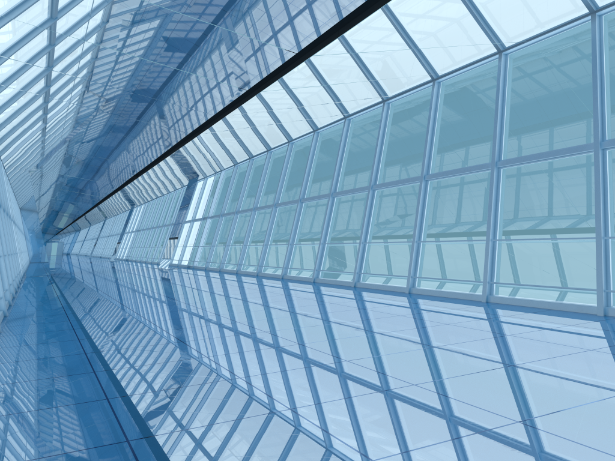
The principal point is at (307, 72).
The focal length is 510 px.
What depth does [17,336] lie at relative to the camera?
650 centimetres

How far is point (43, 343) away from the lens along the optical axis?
5.97 metres

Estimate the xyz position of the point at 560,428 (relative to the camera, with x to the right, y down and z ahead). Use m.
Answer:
(1.40, 1.98, 2.82)

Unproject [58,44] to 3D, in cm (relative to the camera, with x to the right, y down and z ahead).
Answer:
(-398, -45, 814)

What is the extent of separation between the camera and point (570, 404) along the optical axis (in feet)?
10.5

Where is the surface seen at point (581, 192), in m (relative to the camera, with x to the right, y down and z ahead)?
(28.83, 12.68, 53.59)

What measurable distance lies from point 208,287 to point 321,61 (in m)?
8.02

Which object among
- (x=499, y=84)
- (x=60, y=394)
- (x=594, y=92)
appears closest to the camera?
(x=60, y=394)

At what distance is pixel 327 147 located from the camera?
4188 centimetres

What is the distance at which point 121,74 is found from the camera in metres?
9.04

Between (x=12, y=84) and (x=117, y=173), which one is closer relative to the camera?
(x=12, y=84)

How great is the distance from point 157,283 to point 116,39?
31.9ft

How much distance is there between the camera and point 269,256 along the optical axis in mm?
34285

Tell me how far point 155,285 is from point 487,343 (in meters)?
11.2

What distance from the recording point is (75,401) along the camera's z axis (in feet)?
12.0

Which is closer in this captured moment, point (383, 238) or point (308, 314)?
point (308, 314)

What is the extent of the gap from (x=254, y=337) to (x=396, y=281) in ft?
126

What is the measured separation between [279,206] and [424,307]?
9.97m

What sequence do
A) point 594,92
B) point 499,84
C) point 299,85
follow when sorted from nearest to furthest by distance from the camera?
point 594,92 < point 299,85 < point 499,84

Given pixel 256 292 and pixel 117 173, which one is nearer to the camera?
pixel 256 292

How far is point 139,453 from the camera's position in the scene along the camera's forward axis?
8.83ft

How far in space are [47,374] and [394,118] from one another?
1756 inches

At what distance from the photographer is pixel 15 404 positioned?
142 inches
